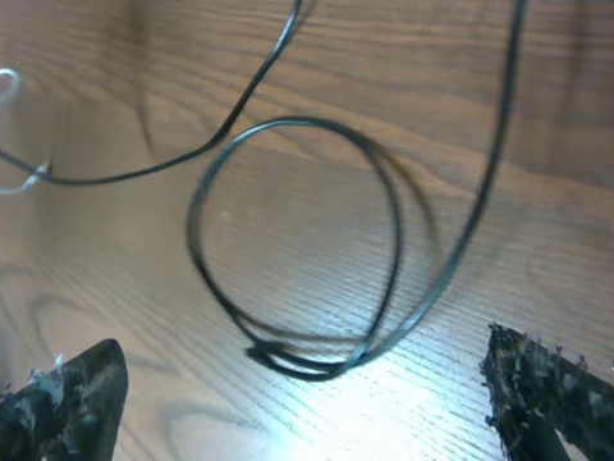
**Checking: how far is the point at (x=521, y=73) from the point at (x=352, y=191)? Give it in cm.**
In the real scene, the point at (x=521, y=73) and the point at (x=352, y=191) are separated by 10.6 centimeters, point to point.

**Quick one: depth of the point at (x=370, y=103)? Give it in cm.**
Looking through the camera, the point at (x=370, y=103) is about 24.9 centimeters away.

**I'd like the distance from the camera to the point at (x=276, y=379). Give it in cm.**
The point at (x=276, y=379) has a depth from the camera of 27.0 centimeters.

**How far away from the viewer does the point at (x=165, y=131) sit? Give it in cm.**
Relative to the camera, the point at (x=165, y=131) sits at a depth of 33.3 centimeters.

